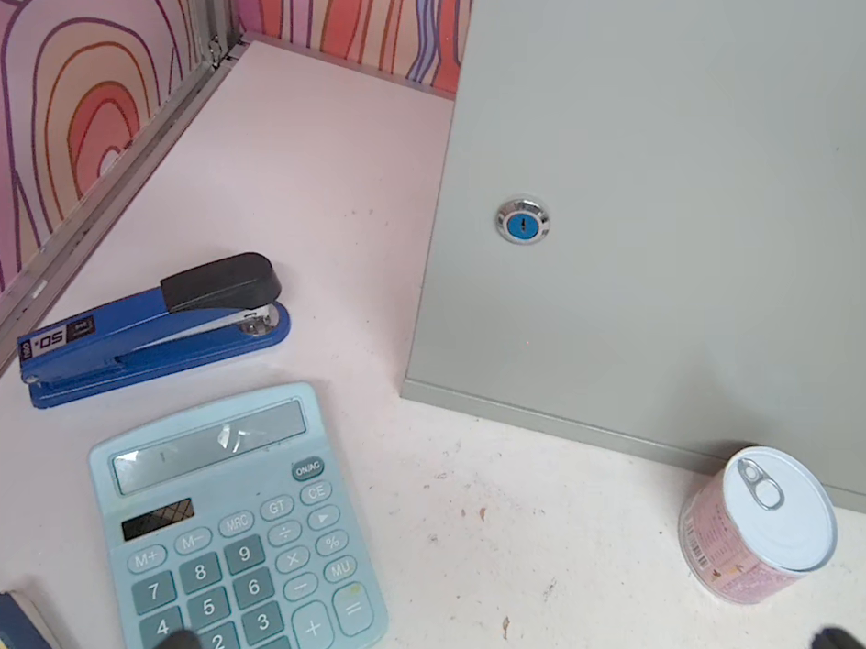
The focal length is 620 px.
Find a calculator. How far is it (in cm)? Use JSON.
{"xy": [239, 562], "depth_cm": 32.2}
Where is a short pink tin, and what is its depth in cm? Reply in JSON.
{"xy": [760, 520], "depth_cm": 36.7}
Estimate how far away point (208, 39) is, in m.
0.642
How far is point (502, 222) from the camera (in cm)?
30.1
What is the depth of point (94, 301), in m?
0.416
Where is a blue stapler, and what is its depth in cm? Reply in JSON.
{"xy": [216, 313], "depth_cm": 38.4}
